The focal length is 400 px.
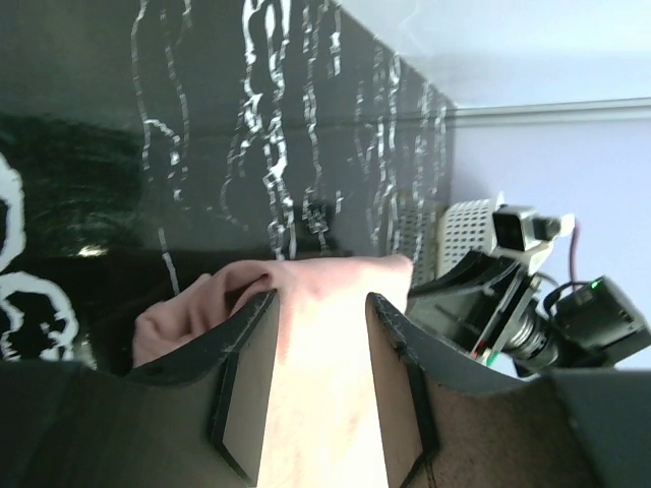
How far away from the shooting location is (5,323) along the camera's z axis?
10.5 centimetres

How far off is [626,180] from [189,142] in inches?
30.43

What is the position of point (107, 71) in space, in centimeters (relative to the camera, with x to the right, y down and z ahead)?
(-6.9, -5.6, 12.4)

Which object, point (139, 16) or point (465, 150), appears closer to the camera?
point (139, 16)

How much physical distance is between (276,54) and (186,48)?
6.4 cm

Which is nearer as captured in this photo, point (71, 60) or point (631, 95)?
point (71, 60)

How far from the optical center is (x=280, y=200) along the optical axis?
22.0cm

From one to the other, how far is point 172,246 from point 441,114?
53.5 centimetres

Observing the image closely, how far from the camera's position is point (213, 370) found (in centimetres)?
7.0

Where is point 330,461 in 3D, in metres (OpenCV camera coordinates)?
(0.002, 0.121, 0.222)

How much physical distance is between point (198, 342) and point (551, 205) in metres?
0.788

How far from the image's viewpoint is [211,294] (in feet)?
0.507

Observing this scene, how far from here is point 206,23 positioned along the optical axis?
0.160 m

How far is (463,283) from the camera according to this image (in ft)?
1.251

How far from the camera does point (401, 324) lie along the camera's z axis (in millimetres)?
104

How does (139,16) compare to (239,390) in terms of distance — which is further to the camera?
(139,16)

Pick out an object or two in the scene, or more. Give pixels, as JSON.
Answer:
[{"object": "pink cloth", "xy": [326, 386]}]

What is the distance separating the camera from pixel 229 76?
0.572 ft
